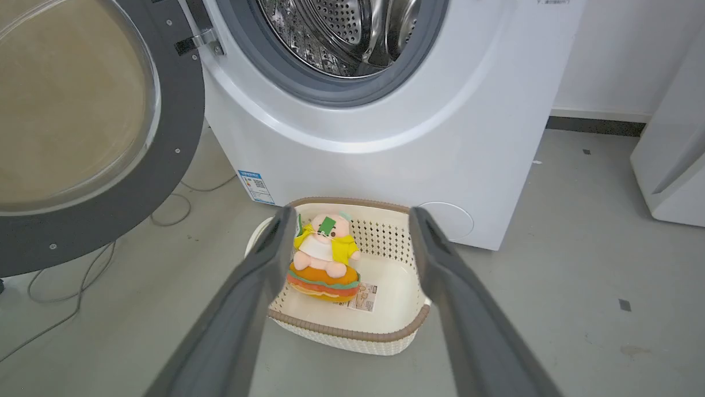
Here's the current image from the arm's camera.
the spot at pixel [76, 158] camera distance: 361 millimeters.
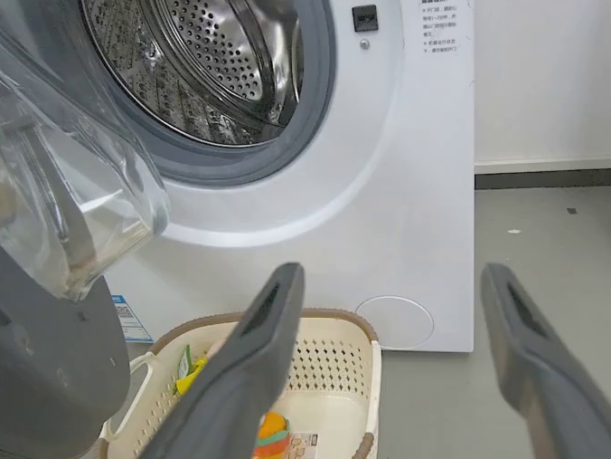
the spot at pixel [351, 408] camera distance: 615 millimeters.
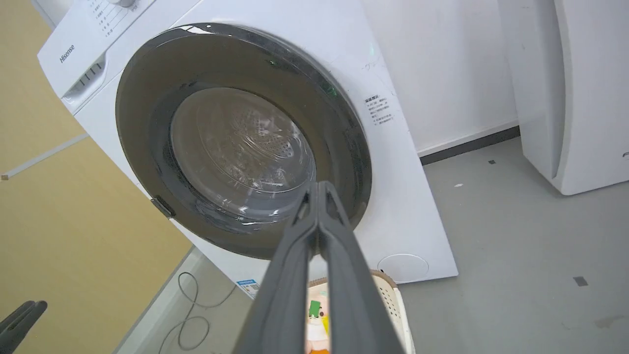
the door located at [241, 147] camera distance: 502 millimeters.
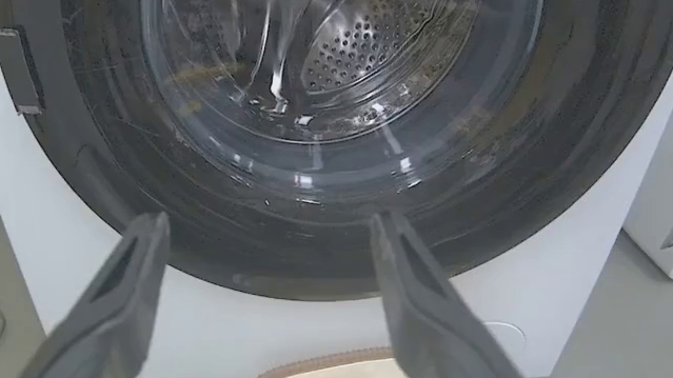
the spot at pixel [535, 207] camera distance: 459 millimeters.
